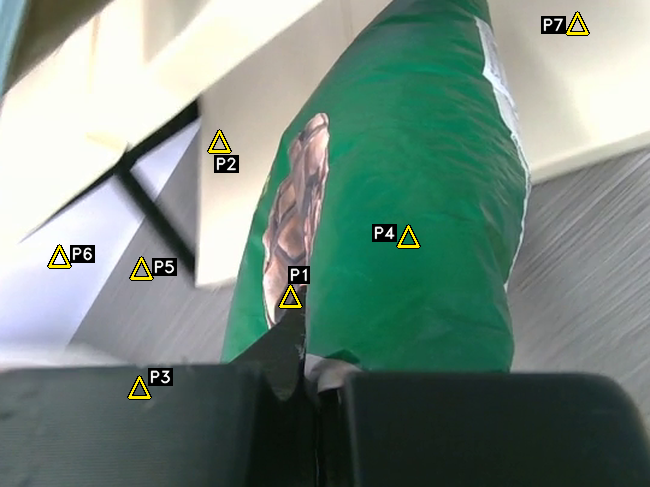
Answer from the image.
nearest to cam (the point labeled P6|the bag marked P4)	The bag marked P4
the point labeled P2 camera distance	52.4 centimetres
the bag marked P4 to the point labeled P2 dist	44.6 centimetres
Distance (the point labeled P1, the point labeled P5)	57.4 centimetres
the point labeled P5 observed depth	66.2 centimetres
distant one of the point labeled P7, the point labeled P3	The point labeled P7
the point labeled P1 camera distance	14.4 centimetres
